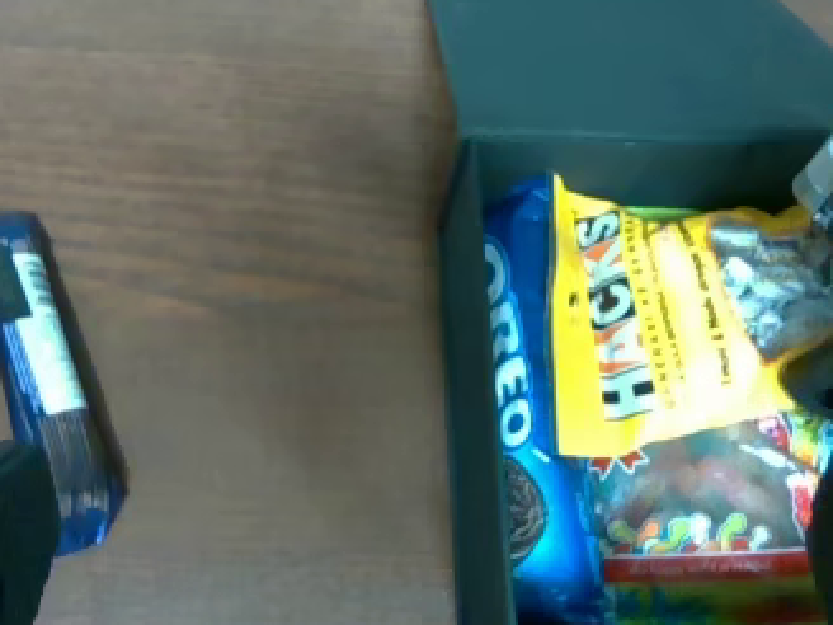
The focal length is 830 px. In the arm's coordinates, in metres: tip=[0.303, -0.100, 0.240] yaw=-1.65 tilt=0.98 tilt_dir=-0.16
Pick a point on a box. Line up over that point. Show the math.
Box: at (643, 82)
Spot straight below the gripper: (340, 611)
Gap right in the image ~ 0.119 m
Gap up in the image ~ 0.210 m
Image right, in the arm's axes = (cos(yaw), sin(yaw)) = (cos(-1.65), sin(-1.65)) = (-0.079, -0.997)
Image up, in the arm's axes = (-sin(yaw), cos(yaw)) = (0.997, -0.079)
Move = gap right * image right + gap up * image up = 0.119 * (-0.079, -0.997) + 0.210 * (0.997, -0.079) = (0.200, -0.135) m
Goal = tip + move = (0.303, -0.100) + (0.200, -0.135) = (0.503, -0.235) m
Length of the move = sqrt(0.200**2 + (-0.135)**2) = 0.241 m
Lined up before the move (within 0.02 m)? 0.241 >= 0.02, so no
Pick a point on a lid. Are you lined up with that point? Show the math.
Lid: at (615, 31)
Spot straight below the gripper: (340, 611)
Gap right in the image ~ 0.119 m
Gap up in the image ~ 0.260 m
Image right, in the arm's axes = (cos(yaw), sin(yaw)) = (cos(-1.65), sin(-1.65)) = (-0.079, -0.997)
Image up, in the arm's axes = (-sin(yaw), cos(yaw)) = (0.997, -0.079)
Move = gap right * image right + gap up * image up = 0.119 * (-0.079, -0.997) + 0.260 * (0.997, -0.079) = (0.250, -0.139) m
Goal = tip + move = (0.303, -0.100) + (0.250, -0.139) = (0.553, -0.239) m
Length of the move = sqrt(0.250**2 + (-0.139)**2) = 0.286 m
Lined up (within 0.02 m)? 0.286 >= 0.02, so no
